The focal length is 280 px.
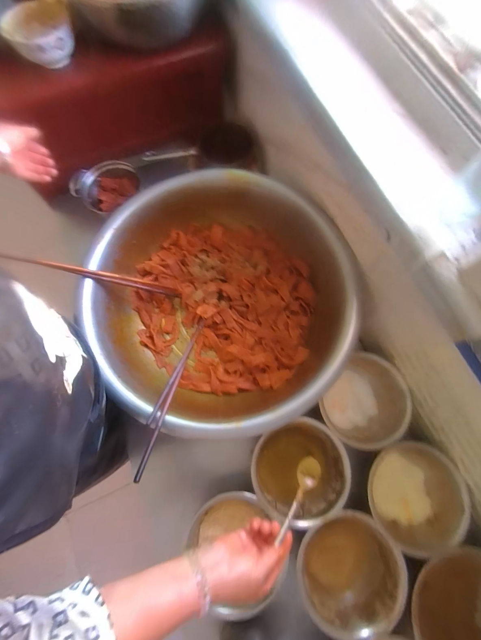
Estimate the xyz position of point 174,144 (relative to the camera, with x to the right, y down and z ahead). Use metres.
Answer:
(-0.191, -0.504, 0.795)

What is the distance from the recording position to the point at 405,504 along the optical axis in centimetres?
58.5

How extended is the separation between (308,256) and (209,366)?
0.363m

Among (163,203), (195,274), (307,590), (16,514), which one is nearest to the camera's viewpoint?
(16,514)

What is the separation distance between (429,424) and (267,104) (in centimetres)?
83.0

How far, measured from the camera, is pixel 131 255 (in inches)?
28.10

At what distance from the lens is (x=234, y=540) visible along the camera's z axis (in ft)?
1.359

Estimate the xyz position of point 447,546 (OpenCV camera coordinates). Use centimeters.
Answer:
(38.0, 41.6, 50.9)

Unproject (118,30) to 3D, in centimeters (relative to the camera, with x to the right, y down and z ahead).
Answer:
(-26.9, -63.6, 60.7)

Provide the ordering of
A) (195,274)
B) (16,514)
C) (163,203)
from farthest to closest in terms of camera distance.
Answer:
(195,274) > (163,203) > (16,514)

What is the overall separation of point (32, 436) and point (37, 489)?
0.132 ft

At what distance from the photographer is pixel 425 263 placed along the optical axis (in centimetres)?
39.3

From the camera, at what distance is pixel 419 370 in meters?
0.525

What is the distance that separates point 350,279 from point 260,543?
53.8cm

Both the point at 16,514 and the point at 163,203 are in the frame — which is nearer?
the point at 16,514

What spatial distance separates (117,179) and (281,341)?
2.108 ft

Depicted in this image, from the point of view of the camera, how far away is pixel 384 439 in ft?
1.816

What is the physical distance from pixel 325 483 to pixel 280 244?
0.547 metres

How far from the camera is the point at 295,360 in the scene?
0.621m

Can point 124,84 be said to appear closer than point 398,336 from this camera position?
No

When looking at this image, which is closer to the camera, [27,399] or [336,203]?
[27,399]

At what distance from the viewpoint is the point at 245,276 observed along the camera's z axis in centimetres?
67.6

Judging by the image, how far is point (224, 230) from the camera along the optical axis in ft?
2.380
